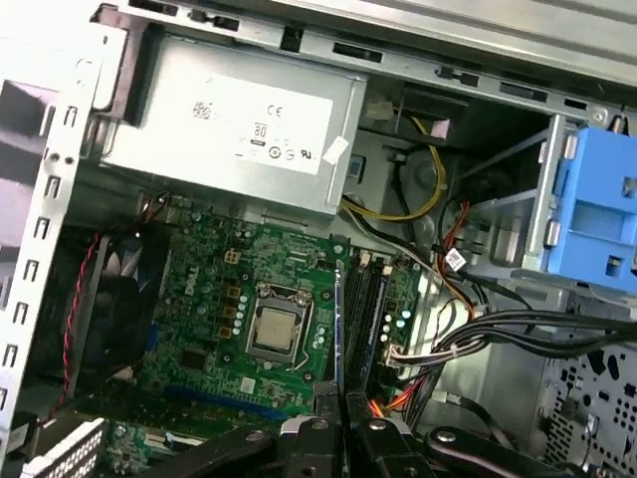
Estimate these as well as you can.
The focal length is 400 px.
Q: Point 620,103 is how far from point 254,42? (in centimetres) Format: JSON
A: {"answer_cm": 20.0}
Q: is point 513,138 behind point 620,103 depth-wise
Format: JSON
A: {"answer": true}
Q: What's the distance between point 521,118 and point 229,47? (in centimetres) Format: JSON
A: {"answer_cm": 17.3}
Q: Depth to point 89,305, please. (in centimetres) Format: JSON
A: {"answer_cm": 21.2}
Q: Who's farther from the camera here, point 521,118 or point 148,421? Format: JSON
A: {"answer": "point 148,421"}
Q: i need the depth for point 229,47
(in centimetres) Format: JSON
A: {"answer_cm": 21.7}
